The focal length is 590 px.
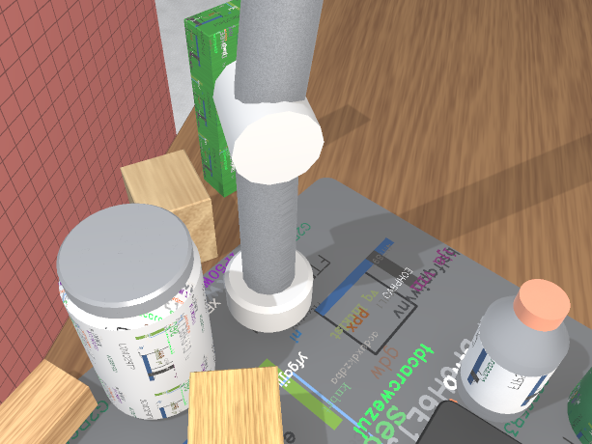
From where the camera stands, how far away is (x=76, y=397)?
1.332 ft

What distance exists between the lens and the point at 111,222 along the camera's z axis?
0.359m

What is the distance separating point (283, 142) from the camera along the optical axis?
0.335m

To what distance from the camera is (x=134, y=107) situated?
1231 millimetres

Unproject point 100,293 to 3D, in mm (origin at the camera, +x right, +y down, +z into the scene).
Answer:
(-108, 40, 325)

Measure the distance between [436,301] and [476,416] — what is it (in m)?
0.104

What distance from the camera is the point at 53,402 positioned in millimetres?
403

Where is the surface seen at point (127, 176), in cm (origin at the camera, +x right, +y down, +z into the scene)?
(-14.0, -3.8, 48.6)

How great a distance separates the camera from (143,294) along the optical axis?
1.066 feet

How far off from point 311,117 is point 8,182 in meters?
0.694

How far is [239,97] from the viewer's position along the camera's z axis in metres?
0.332

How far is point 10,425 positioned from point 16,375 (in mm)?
681

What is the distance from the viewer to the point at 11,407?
400 mm

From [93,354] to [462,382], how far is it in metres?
0.263

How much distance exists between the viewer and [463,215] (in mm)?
571

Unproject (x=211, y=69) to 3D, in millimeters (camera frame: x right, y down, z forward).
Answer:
(-68, -123, 468)
